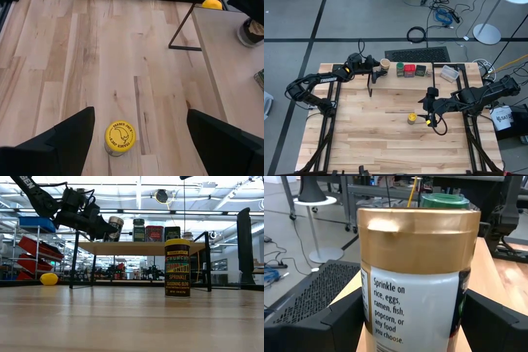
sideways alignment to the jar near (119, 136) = Left 2.2 centimetres
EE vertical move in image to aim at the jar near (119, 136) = Down
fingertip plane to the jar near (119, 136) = 11.1 centimetres
